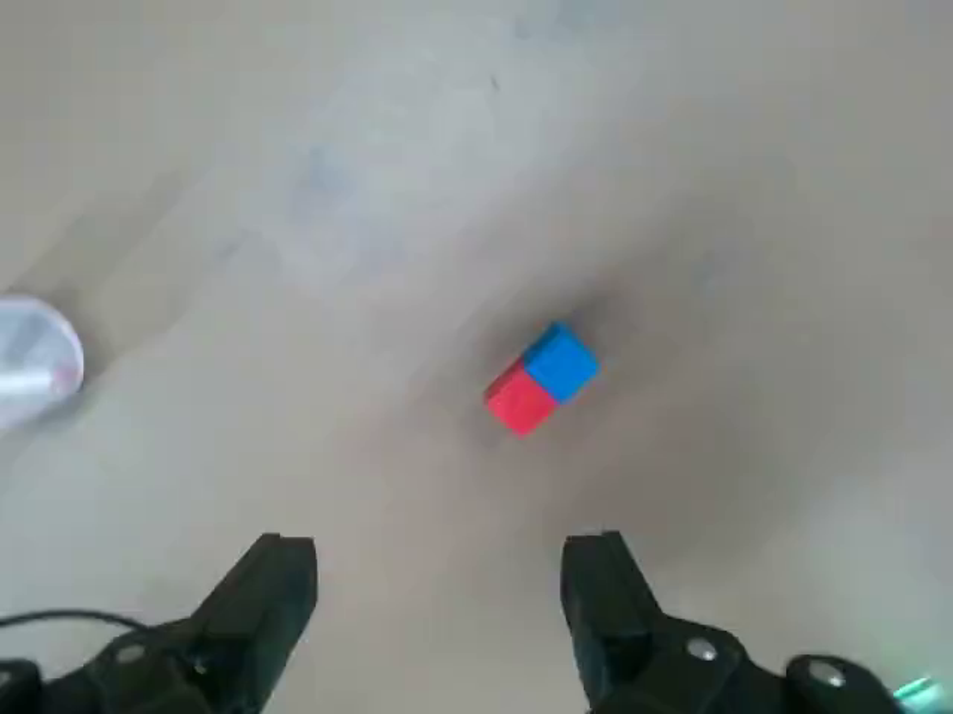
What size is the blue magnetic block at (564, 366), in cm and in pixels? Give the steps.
Real size ≈ 4.2 cm
Opposite edges: (537, 340), (583, 385)
Size in the image = √((583 − 537)² + (385 − 340)²) = 64 px
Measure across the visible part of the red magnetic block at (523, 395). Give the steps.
Real size ≈ 3.3 cm
Opposite edges: (499, 417), (537, 384)
Size in the image = √((537 − 499)² + (417 − 384)²) = 50 px
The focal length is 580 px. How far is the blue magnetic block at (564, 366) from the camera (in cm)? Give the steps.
Depth = focal length × real size / size in the image = 580 × 4.2 / 64 = 38.1 cm
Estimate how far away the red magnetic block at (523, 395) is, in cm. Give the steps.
Depth = focal length × real size / size in the image = 580 × 3.3 / 50 = 38.3 cm
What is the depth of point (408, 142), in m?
0.363
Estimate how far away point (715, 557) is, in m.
0.444
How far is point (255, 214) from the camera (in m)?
0.377
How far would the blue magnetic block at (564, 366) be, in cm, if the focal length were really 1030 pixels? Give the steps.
Depth = focal length × real size / size in the image = 1030 × 4.2 / 64 = 67.6 cm
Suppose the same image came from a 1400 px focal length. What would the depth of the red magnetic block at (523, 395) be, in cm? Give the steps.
Depth = focal length × real size / size in the image = 1400 × 3.3 / 50 = 92.4 cm
